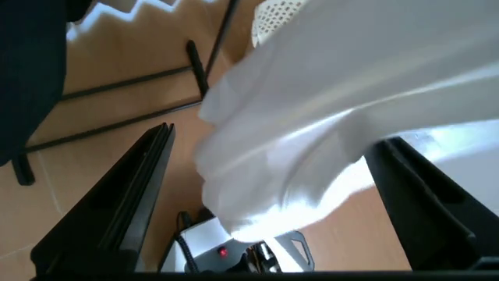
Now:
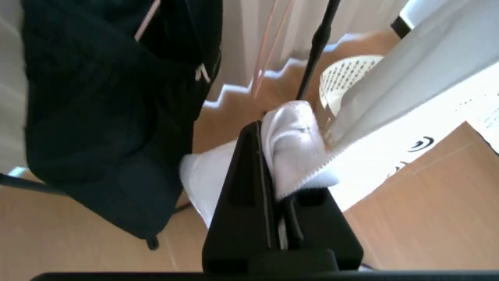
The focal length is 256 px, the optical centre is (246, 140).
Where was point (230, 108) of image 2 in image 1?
[146, 27]
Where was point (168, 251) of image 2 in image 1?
[48, 187]
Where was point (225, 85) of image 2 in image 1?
out of view
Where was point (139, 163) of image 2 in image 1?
out of view
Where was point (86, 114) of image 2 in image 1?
out of view
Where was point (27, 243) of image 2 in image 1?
out of view
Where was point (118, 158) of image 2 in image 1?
out of view
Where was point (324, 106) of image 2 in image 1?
[255, 45]
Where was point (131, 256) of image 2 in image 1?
out of view
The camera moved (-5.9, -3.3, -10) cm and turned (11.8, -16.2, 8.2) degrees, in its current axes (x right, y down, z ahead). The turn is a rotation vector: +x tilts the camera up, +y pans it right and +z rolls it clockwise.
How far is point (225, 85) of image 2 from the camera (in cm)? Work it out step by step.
Same point in image 1: out of view, so can't triangulate
Estimated depth ≈ 133.4 cm
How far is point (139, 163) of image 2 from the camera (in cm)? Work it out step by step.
Same point in image 1: out of view, so can't triangulate
Estimated depth ≈ 37.8 cm
